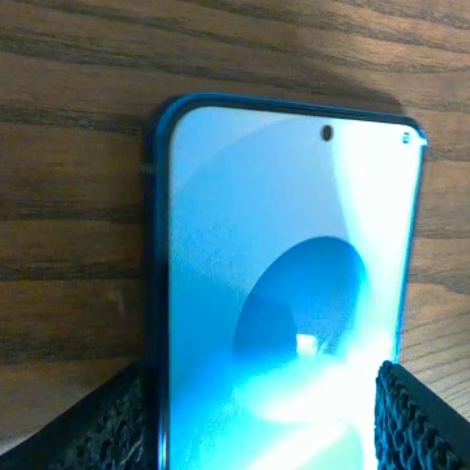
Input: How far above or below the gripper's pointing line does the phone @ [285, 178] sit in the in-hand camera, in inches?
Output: Looks like 1.7 in up.
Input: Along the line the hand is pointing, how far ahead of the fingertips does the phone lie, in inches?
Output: 0.5 in from the fingertips.
